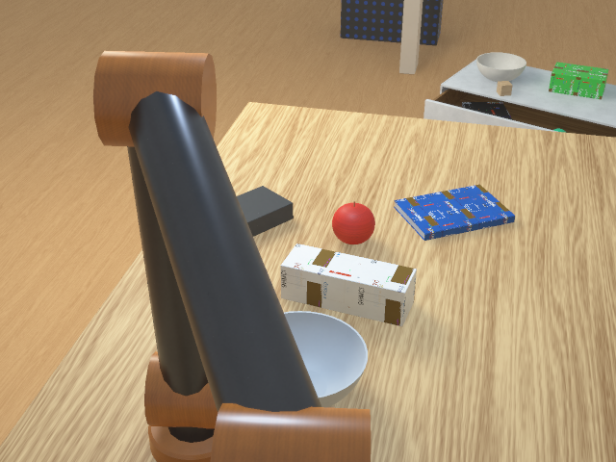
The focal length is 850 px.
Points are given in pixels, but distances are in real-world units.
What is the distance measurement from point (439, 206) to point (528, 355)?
0.431 m

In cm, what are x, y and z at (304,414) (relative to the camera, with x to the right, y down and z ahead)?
(-0.2, 12.2, 56.5)

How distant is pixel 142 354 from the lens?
4.200 feet

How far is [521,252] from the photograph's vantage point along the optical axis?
1525 mm

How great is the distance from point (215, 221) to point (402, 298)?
2.223 feet

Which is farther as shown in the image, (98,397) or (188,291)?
(98,397)

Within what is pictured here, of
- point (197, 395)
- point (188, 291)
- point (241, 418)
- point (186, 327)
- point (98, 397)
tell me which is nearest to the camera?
point (241, 418)

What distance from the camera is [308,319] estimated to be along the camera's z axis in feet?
4.143

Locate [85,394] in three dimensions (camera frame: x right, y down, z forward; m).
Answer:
(-0.318, 0.233, 1.206)

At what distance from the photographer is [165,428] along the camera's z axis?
1.101m

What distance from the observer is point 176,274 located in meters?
0.680

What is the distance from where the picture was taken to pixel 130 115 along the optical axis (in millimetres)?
793

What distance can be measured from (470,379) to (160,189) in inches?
26.70

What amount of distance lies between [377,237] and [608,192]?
513 millimetres

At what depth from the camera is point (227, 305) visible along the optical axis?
62.8cm

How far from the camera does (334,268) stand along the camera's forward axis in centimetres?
136.1

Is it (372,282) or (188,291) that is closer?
(188,291)
